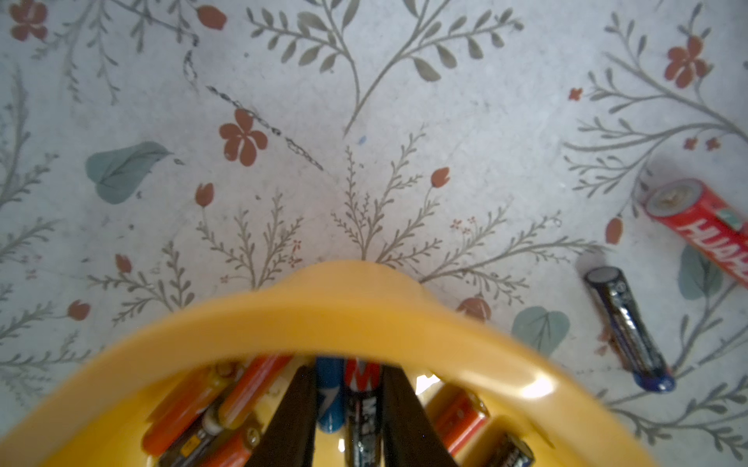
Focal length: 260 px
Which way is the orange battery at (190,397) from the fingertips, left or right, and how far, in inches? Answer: left by 2.4 in
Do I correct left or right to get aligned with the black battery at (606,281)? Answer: right
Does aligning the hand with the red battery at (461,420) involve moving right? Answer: yes
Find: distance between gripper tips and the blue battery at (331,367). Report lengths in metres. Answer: 0.014 m
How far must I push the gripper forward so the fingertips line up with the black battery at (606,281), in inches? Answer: 0.3 in
